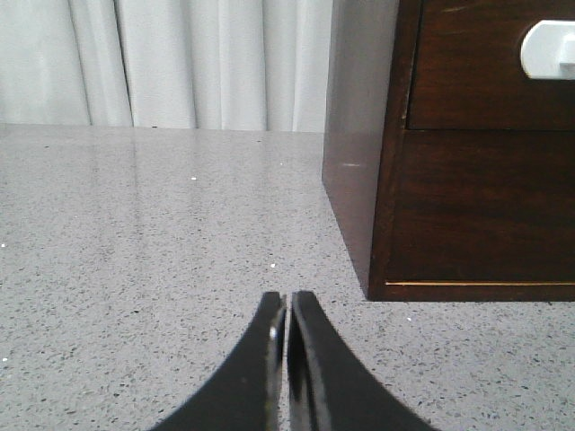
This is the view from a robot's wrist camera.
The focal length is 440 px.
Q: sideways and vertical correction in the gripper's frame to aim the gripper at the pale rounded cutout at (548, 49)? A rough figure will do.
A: You'd move 14 centimetres to the right and 6 centimetres up.
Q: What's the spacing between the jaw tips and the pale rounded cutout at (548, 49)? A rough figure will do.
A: That's about 21 centimetres.
